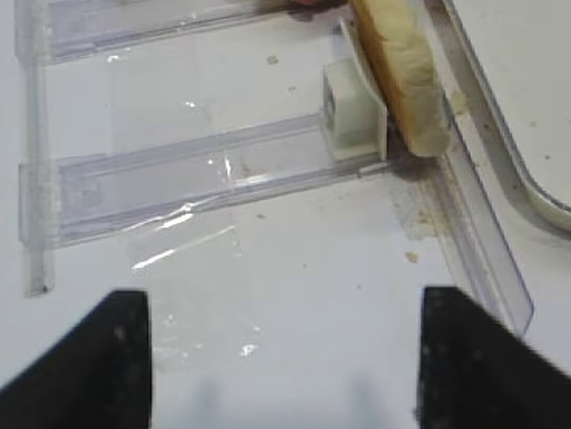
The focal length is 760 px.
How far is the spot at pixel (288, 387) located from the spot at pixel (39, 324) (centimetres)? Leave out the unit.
10.1
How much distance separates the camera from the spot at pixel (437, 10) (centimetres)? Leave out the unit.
36.3
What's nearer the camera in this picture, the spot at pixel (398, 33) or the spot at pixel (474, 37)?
spot at pixel (398, 33)
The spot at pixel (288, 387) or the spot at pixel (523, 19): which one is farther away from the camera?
spot at pixel (523, 19)
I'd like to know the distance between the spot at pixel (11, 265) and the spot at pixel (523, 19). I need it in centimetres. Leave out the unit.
25.5
